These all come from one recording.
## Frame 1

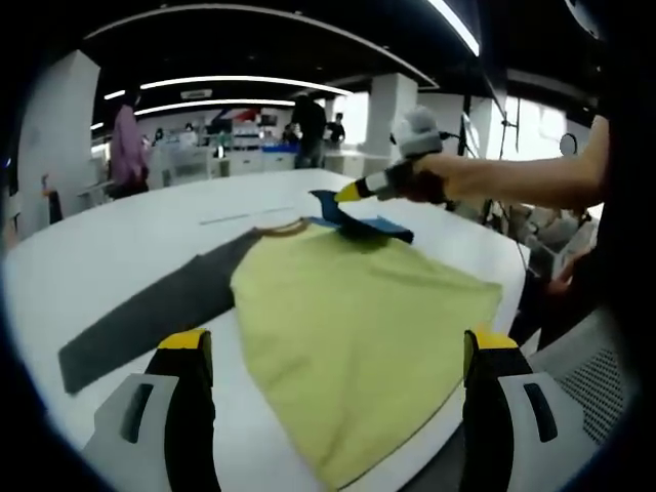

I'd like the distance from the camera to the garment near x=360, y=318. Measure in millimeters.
241 mm.
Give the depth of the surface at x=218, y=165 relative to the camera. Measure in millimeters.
2014 mm.
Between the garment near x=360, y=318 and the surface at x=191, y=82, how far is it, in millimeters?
6345 mm.
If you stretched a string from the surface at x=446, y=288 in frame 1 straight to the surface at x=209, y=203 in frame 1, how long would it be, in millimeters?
650 mm.
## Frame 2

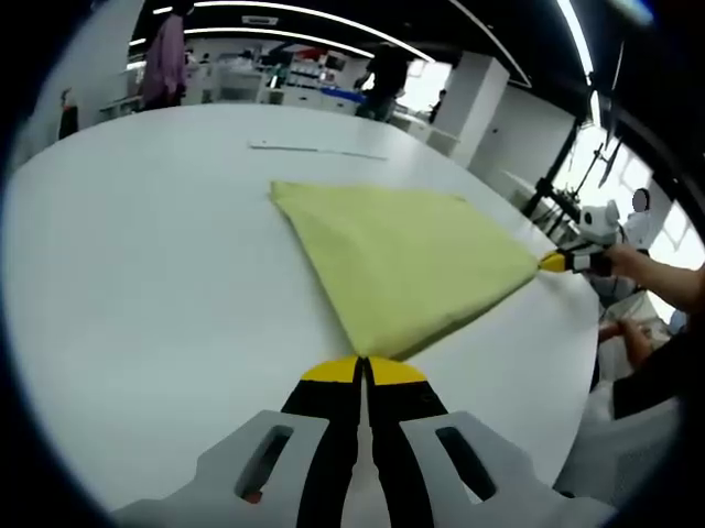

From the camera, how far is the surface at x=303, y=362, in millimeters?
124 mm.
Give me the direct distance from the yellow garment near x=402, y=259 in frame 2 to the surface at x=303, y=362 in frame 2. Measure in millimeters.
124 mm.
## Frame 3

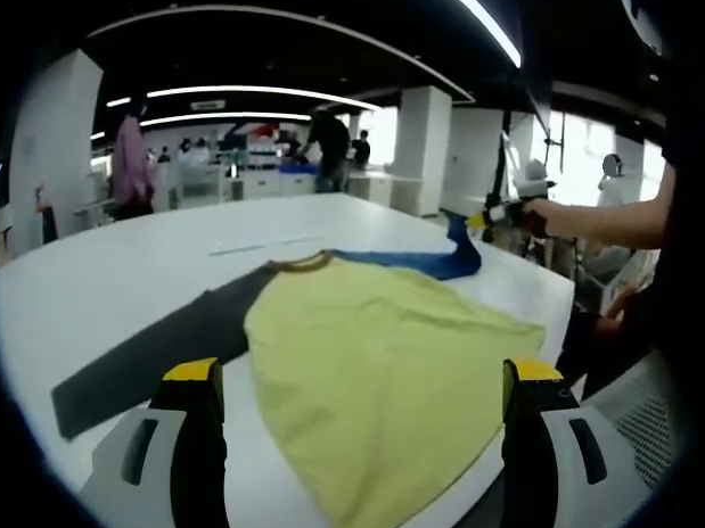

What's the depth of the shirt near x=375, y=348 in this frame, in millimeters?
263 mm.
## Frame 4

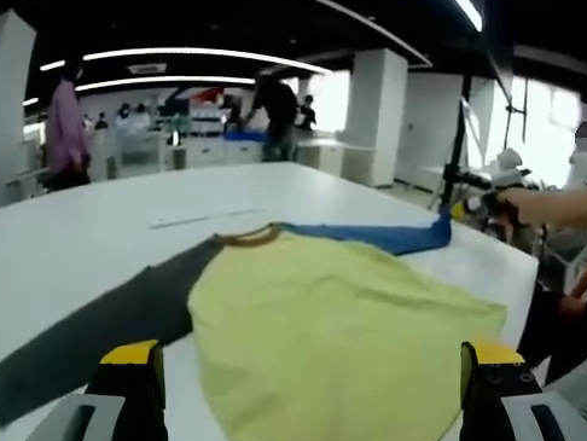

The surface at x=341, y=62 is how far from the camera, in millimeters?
4797 mm.
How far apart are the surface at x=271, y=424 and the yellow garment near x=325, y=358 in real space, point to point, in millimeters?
86 mm.
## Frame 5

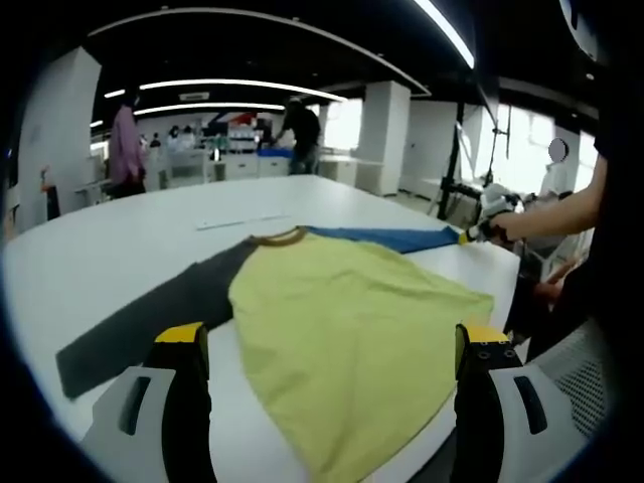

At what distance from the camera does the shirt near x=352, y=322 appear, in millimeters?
248 mm.
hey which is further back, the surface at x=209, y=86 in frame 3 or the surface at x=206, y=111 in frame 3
The surface at x=206, y=111 in frame 3.
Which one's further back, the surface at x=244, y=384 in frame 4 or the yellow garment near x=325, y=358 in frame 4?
The yellow garment near x=325, y=358 in frame 4.
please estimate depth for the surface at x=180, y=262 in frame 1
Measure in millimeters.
296 mm.
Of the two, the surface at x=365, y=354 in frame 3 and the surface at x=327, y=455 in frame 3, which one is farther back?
The surface at x=365, y=354 in frame 3.
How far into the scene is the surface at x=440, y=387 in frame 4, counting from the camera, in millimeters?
173 mm.
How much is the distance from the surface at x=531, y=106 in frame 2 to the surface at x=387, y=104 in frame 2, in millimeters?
3712 mm.
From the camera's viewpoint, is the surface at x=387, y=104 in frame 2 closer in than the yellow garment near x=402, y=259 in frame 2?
No.
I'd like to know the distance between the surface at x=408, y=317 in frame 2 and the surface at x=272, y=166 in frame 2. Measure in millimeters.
276 mm.
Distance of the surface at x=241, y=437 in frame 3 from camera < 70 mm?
No.
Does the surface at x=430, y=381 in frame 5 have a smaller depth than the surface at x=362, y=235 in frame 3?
Yes.
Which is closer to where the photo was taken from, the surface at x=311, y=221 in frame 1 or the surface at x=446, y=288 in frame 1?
The surface at x=446, y=288 in frame 1.
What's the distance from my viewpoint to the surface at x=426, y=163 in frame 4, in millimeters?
4474 mm.
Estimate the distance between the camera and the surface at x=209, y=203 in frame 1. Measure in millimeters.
576 mm.
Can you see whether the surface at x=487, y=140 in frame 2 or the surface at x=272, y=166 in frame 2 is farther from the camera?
The surface at x=487, y=140 in frame 2.
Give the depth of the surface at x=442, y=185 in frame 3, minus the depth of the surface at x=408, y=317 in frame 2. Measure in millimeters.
4313 mm.
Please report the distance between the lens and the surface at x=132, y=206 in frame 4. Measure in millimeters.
575 mm.
